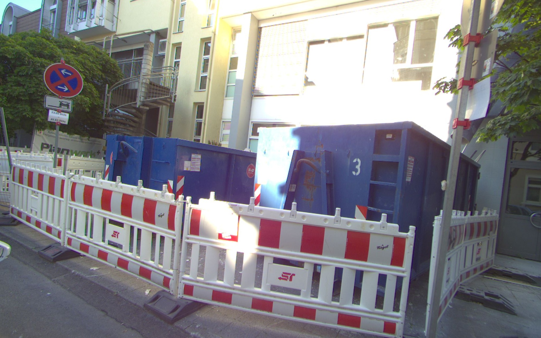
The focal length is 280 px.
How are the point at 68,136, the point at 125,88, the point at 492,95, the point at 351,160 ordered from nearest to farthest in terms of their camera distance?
1. the point at 492,95
2. the point at 351,160
3. the point at 68,136
4. the point at 125,88

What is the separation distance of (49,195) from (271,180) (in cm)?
329

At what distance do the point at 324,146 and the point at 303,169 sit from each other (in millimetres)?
435

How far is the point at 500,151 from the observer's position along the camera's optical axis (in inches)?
287

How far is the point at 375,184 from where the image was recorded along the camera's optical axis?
328 cm

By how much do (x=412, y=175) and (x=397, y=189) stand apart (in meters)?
0.33

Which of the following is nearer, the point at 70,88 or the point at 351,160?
the point at 351,160

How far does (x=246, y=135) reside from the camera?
1225 centimetres

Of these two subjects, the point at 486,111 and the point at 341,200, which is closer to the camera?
the point at 486,111

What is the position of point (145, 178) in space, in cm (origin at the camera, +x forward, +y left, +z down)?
(484, 220, 4)

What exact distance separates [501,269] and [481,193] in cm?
277

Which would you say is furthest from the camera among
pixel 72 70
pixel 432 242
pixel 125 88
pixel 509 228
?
pixel 125 88

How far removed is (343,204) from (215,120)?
1025cm

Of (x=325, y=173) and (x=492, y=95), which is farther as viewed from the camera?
(x=325, y=173)

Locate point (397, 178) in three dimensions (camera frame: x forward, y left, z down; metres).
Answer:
(3.25, -1.46, 0.02)

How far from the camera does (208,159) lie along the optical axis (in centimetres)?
506

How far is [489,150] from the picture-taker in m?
7.43

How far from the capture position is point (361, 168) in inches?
133

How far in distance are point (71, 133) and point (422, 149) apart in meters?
11.6

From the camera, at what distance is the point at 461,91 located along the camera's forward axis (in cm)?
170

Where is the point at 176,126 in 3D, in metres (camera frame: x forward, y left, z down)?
(13.24, 4.53, -2.31)

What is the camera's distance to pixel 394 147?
326cm

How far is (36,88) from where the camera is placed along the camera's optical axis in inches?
333
